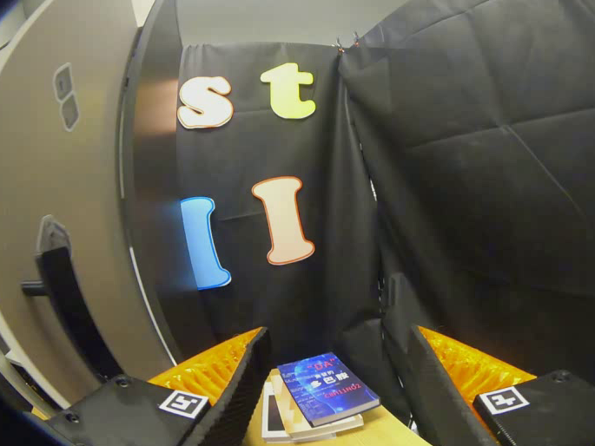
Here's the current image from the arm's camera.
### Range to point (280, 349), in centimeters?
around 92.5 cm

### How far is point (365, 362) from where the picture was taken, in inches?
around 37.6 in

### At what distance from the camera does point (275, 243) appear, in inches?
around 35.9 in

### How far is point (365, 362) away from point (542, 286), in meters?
around 0.782 m

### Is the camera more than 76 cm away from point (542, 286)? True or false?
false

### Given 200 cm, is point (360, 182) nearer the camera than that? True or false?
true

